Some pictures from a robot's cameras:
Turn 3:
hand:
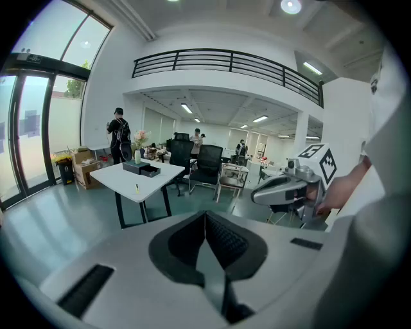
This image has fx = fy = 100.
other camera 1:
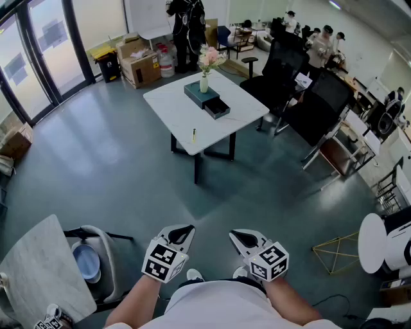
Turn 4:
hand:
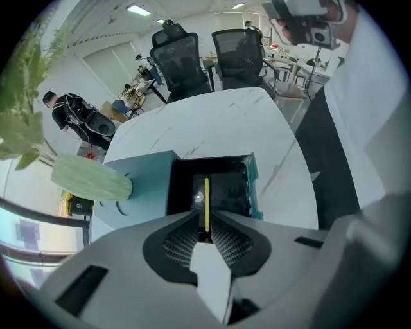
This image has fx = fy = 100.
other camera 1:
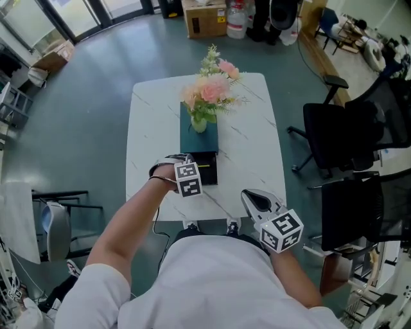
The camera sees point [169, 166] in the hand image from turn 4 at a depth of 0.5 feet.
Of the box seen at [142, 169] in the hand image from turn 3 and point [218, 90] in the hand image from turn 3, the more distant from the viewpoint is point [218, 90] in the hand image from turn 3.
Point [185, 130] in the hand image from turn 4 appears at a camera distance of 0.9 feet.
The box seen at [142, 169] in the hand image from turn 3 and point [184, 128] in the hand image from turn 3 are 16.5 feet apart.
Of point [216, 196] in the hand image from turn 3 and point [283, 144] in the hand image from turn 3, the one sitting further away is point [283, 144] in the hand image from turn 3.
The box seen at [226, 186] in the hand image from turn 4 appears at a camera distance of 0.6 feet.
